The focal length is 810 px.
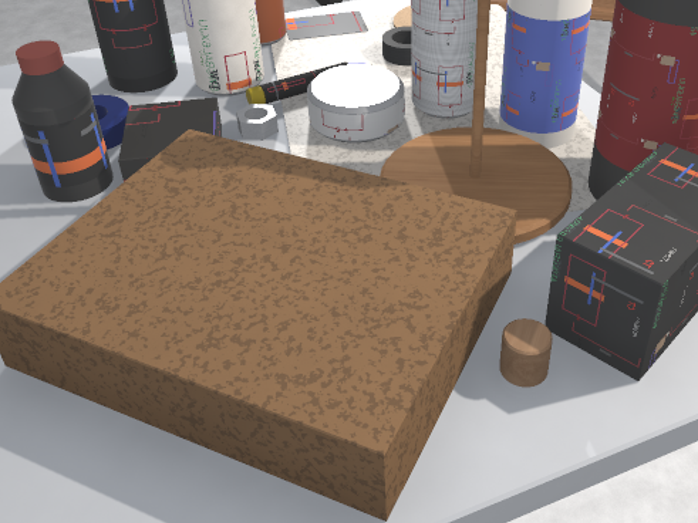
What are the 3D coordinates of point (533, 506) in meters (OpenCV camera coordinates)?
(0.100, 0.132, 0.445)

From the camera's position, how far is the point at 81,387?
485 millimetres

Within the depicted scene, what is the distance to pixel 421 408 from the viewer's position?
1.393 ft

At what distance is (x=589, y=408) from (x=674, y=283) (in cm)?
8.7

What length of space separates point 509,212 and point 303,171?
0.147 m

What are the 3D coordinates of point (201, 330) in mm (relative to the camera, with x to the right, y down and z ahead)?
(-81, 37, 451)

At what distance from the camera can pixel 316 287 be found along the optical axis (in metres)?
0.472

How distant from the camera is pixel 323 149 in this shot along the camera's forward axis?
2.228 feet

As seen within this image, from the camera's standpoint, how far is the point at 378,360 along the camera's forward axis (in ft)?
1.402

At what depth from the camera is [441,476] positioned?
0.438m

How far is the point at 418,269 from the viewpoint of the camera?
0.479 metres

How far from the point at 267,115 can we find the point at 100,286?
10.52 inches

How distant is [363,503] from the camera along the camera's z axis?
0.419 metres

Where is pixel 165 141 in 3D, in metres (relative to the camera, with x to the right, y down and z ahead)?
(-0.147, -0.096, 0.650)

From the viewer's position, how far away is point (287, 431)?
41.0 centimetres
